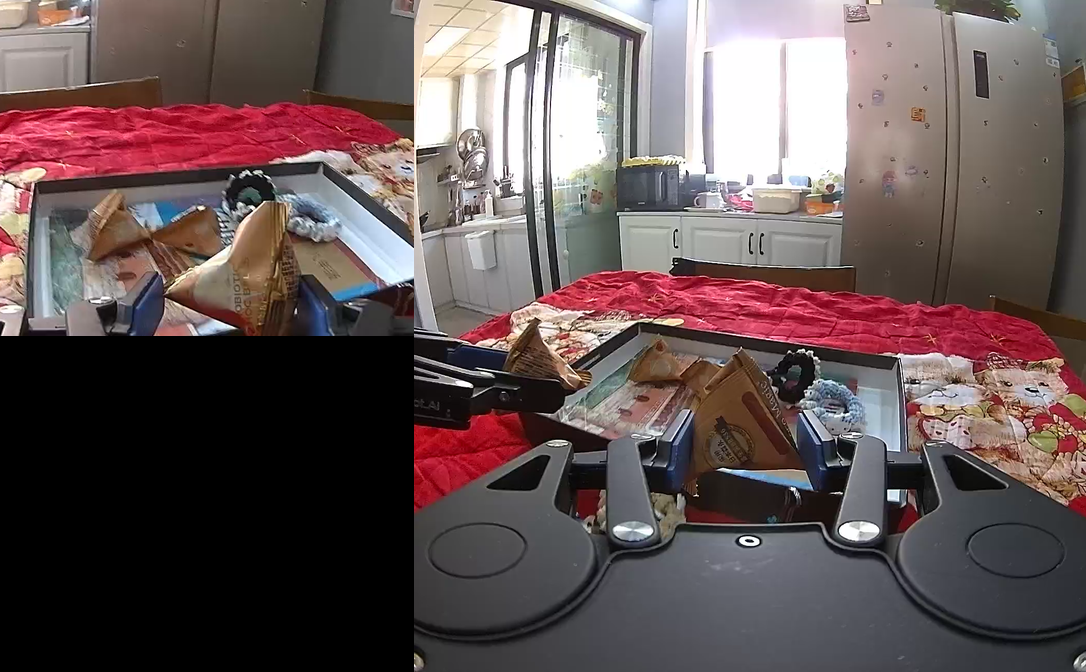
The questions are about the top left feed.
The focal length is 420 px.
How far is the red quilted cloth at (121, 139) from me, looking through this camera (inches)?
22.3in

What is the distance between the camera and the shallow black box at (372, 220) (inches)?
15.5in

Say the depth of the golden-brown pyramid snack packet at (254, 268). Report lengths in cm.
13.4cm

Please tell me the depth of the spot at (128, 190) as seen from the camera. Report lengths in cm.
40.3cm

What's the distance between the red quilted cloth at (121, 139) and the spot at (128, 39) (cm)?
97.7cm

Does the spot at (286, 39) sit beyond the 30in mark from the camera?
Yes

